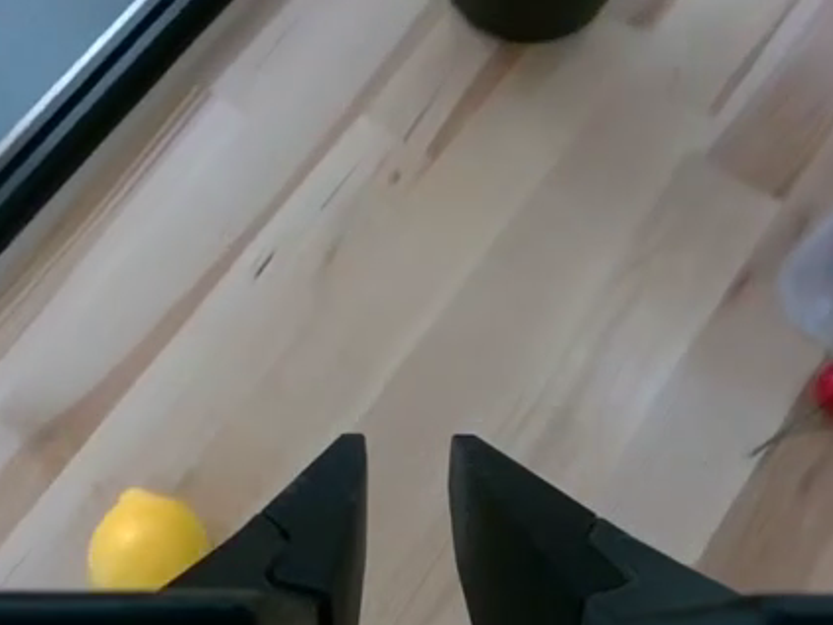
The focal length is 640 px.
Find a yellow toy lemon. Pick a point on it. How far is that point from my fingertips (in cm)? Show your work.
Where the fingertips would meet: at (420, 468), depth ≈ 11.0 cm
Yellow toy lemon: at (148, 545), depth ≈ 22.3 cm
Ahead = object depth − fingertip depth = 22.3 − 11.0 = 11.3 cm
Right of the fingertips ≈ -8.5 cm
Down from the fingertips ≈ 4.7 cm
Distance = √(ahead² + right² + down²) = √(11.3² + (-8.5)² + 4.7²) = 14.9 cm
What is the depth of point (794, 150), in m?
0.273
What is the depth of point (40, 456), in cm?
26.7
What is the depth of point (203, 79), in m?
0.308
